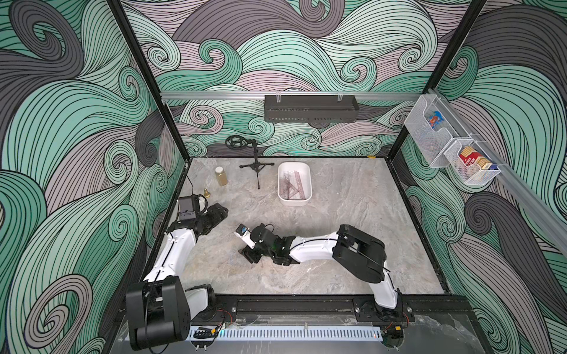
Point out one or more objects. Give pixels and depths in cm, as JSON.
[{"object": "white plastic storage box", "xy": [294, 180], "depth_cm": 112.4}, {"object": "long pink ruler", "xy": [300, 188], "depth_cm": 108.6}, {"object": "black front frame beam", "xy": [295, 306], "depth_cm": 77.4}, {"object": "spice jar with white lid", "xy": [223, 179], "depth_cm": 108.5}, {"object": "black tripod headphone stand", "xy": [238, 142], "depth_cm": 94.3}]
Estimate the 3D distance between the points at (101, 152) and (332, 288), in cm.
91.5
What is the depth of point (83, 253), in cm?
61.3
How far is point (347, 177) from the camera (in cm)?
114.8
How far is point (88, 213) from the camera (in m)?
0.63
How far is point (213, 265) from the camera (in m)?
0.85
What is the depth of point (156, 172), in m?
0.98
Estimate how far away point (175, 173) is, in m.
1.16
